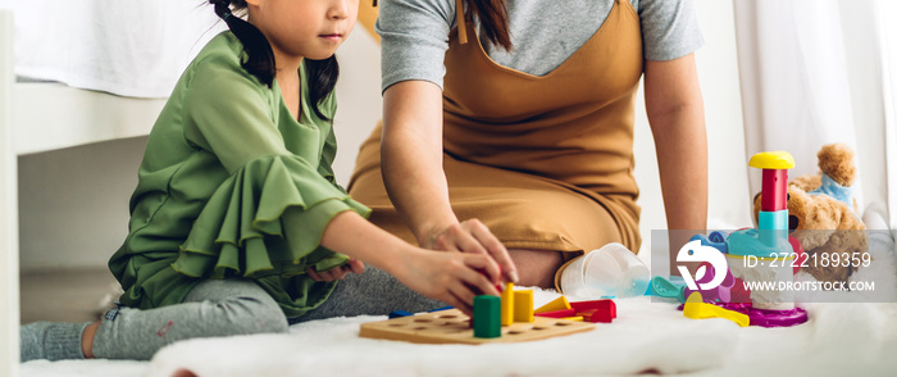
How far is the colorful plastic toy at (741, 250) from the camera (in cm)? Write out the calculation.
Endpoints: (760, 152), (760, 326)
True size ≈ 18.1 cm
Size in pixels = 326 − 152 = 174 px
Focal length ≈ 820 px
Depth = focal length × true size / size in pixels = 820 × 18.1 / 174 = 85.3 cm
